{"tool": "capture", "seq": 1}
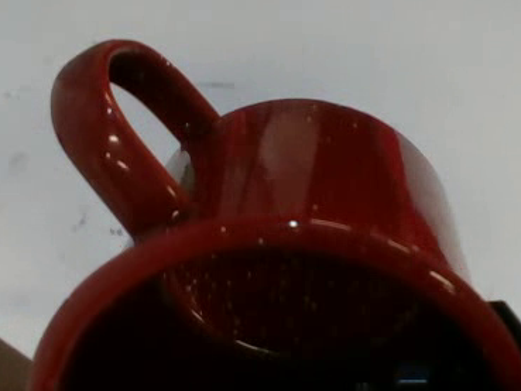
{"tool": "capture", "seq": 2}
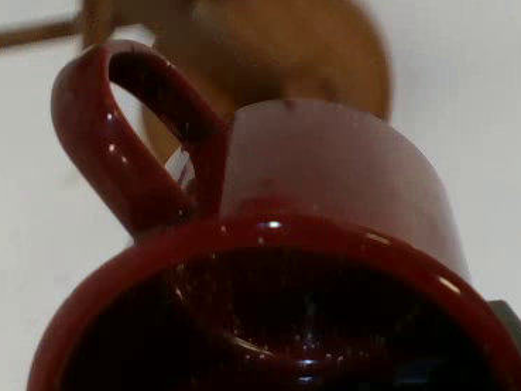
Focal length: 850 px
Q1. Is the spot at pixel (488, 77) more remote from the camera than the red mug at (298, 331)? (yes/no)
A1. Yes

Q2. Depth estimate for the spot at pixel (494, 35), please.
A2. About 45.7 centimetres.

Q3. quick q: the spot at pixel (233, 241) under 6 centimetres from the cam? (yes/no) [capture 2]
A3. No

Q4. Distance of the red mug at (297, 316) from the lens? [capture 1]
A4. The red mug at (297, 316) sits about 21.3 centimetres away.

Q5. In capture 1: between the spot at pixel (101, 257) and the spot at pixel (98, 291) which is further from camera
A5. The spot at pixel (101, 257) is further.

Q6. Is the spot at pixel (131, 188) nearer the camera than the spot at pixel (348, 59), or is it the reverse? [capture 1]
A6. the spot at pixel (131, 188)

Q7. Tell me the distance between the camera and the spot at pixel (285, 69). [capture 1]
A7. About 58.7 centimetres from the camera.

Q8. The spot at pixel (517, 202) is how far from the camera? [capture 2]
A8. Around 43.4 centimetres.

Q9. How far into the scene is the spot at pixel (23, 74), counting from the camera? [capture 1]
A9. 64.2 centimetres, roughly.

